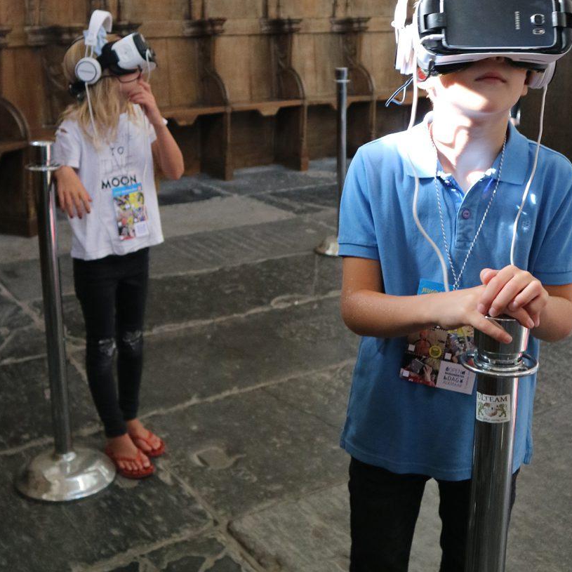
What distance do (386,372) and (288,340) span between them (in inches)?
111

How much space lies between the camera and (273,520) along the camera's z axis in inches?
113

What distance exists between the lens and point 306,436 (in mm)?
3442

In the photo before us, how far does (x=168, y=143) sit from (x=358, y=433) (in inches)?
63.4

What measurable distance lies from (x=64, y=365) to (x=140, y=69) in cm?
96

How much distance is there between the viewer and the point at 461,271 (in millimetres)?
1555

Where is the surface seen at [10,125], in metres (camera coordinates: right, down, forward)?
(-1.86, -1.08, 6.36)

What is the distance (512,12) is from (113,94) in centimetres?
182

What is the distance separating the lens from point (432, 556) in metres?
2.69

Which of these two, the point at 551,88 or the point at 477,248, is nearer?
the point at 477,248

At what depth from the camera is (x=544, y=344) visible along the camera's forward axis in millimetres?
4480

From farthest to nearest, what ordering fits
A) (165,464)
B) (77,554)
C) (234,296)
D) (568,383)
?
(234,296)
(568,383)
(165,464)
(77,554)

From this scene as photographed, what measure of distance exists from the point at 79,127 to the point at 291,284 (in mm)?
2500

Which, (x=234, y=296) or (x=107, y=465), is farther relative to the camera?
(x=234, y=296)

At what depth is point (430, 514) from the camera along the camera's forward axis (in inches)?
115

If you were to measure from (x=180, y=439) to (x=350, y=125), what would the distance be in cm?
637

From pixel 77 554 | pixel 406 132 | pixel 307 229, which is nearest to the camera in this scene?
pixel 406 132

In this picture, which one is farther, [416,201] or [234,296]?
[234,296]

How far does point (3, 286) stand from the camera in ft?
17.1

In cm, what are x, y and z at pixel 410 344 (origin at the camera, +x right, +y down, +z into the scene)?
(21, 10, 162)

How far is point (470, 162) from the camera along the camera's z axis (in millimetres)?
1544

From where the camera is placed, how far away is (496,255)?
1.56m

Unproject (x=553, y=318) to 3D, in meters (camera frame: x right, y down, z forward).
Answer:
(0.41, 0.05, 1.47)
